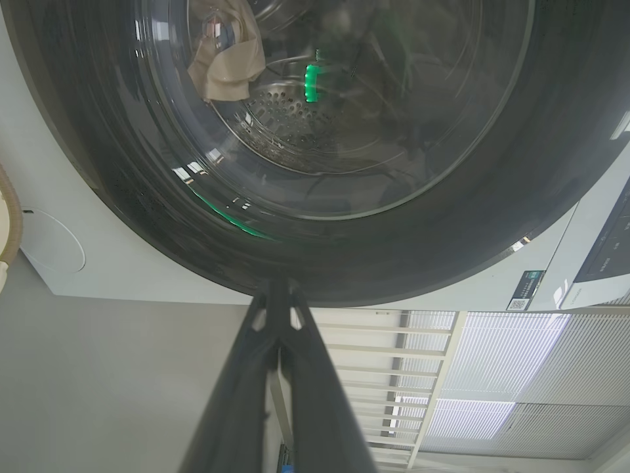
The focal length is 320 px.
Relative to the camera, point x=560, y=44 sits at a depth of 22.6 centimetres.
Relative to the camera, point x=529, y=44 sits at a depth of 23.3 centimetres.
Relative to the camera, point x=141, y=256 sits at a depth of 39.2 centimetres.
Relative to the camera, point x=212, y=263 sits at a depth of 32.9 centimetres.
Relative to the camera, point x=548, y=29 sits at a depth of 22.5 centimetres.
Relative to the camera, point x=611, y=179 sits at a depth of 29.3 centimetres.
